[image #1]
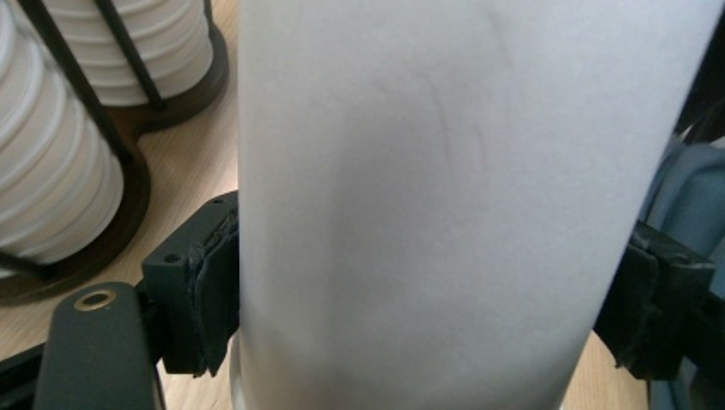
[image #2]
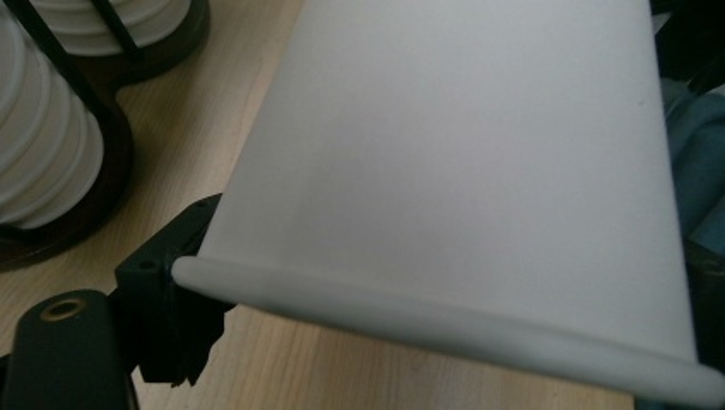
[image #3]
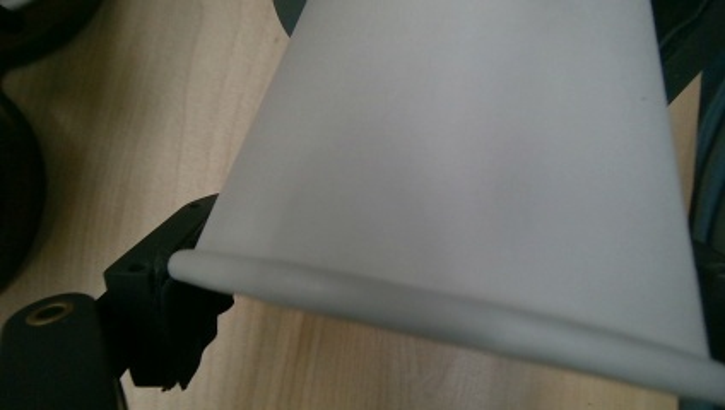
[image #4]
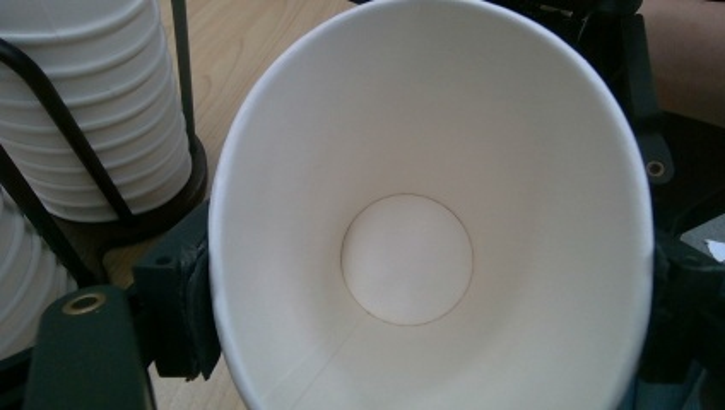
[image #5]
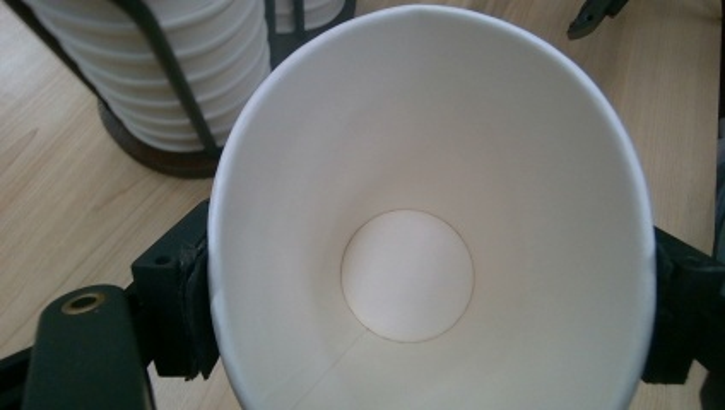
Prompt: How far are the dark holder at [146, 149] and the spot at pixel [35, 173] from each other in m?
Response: 0.06

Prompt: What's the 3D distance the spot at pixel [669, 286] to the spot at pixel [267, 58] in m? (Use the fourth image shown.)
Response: 0.35

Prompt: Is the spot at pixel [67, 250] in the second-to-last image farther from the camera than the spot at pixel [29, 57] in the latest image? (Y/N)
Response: N

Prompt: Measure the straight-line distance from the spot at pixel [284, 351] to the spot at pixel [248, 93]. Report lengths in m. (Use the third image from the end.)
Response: 0.11

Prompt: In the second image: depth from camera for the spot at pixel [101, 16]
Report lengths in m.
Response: 0.17

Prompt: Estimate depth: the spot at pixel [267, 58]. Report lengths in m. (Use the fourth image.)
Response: 0.34

